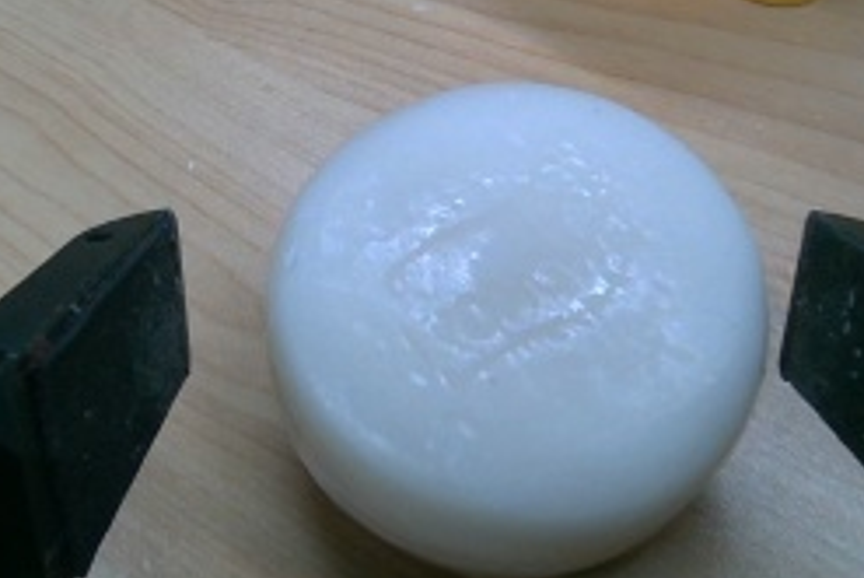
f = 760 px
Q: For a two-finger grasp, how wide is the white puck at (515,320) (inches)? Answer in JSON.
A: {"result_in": 2.4}
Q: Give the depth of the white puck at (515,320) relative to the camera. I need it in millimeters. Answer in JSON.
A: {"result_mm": 92}
